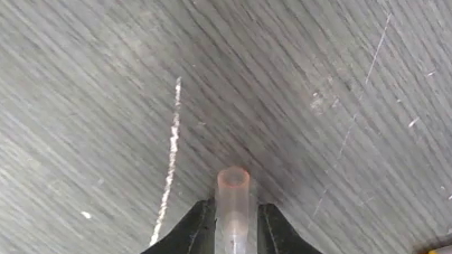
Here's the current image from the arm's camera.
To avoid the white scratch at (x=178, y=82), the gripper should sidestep right.
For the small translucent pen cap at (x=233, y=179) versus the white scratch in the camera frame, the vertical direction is down.
